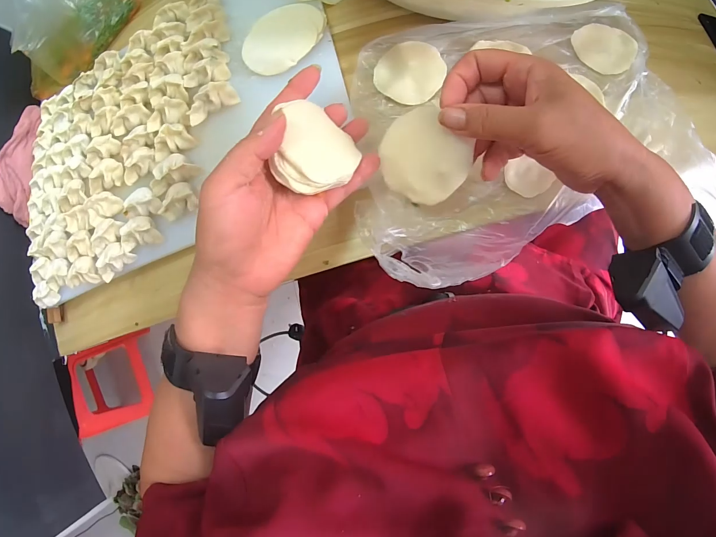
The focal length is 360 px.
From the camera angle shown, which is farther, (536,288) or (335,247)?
(536,288)

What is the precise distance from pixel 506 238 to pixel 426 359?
0.134m

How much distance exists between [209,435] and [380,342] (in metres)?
0.134

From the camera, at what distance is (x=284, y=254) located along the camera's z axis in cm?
22.5

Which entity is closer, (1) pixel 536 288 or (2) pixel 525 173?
(2) pixel 525 173

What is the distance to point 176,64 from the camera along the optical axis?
29.1cm

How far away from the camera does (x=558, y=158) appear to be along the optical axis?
164 millimetres

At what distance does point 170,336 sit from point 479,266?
0.221 metres

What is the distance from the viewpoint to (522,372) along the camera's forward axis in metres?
0.155

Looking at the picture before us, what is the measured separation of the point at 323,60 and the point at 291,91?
0.294 ft

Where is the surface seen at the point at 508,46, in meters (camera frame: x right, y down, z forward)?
(0.135, -0.212, 0.263)

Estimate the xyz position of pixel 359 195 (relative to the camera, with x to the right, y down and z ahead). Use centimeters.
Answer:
(0.1, -6.0, 29.1)

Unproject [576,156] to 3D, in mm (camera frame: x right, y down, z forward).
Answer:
(115, -62, 157)

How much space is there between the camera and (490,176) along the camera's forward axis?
8.66 inches

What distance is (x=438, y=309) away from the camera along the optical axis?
0.254 metres

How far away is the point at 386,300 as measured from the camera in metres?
0.351

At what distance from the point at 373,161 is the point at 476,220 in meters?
0.092

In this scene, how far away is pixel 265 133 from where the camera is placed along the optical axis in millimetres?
189

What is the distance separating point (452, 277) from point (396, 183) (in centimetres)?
7.8

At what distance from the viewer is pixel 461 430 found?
0.158m
